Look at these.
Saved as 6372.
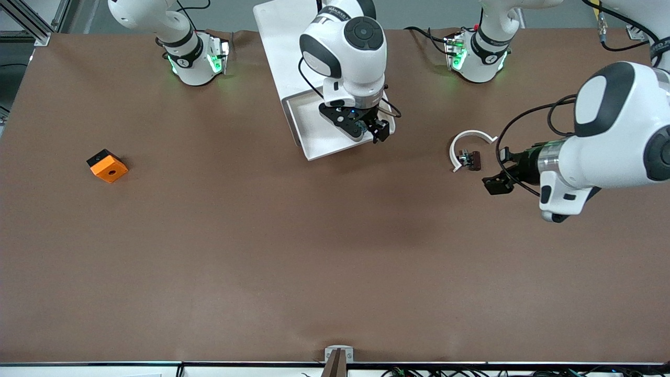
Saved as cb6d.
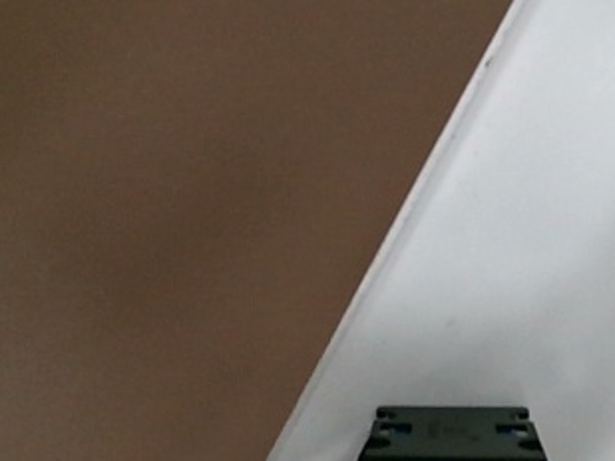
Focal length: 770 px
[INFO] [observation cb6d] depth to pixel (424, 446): 15.2 cm.
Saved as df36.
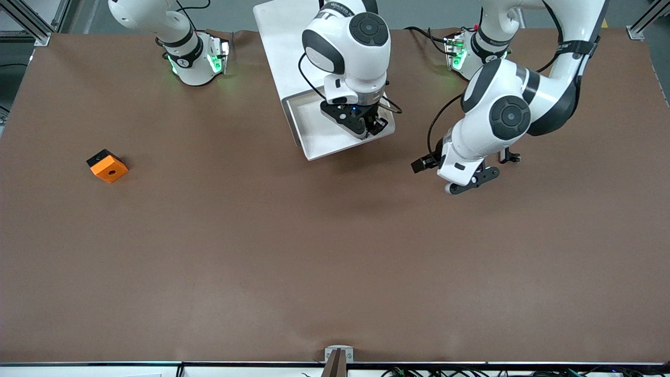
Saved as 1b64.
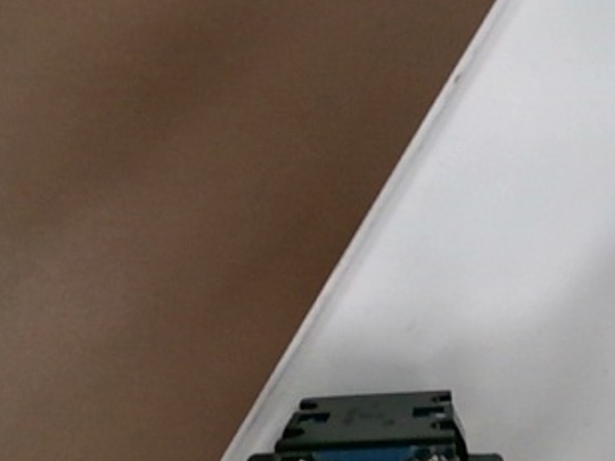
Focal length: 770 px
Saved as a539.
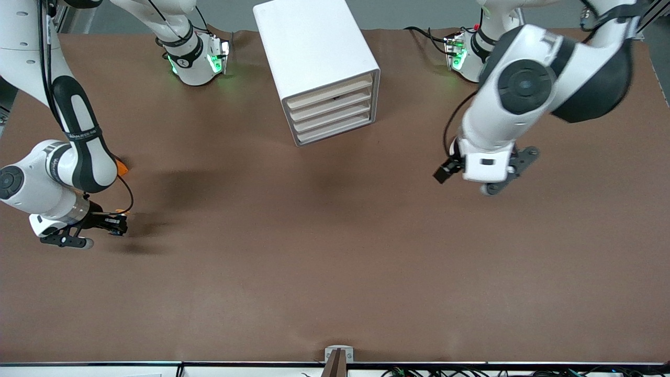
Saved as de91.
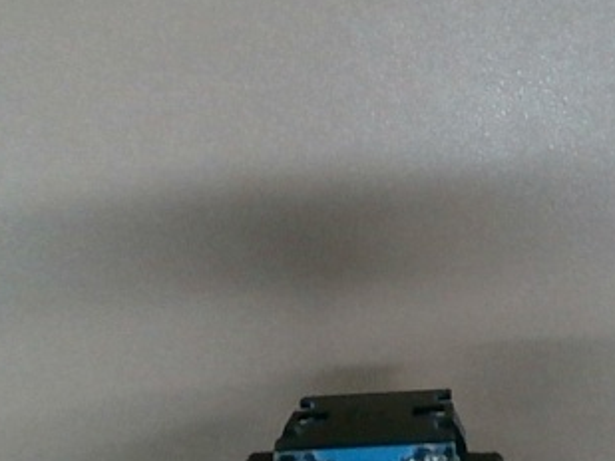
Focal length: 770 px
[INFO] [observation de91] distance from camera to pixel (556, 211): 18.3 cm.
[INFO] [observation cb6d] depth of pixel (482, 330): 16.6 cm.
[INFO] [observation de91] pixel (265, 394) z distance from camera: 20.1 cm.
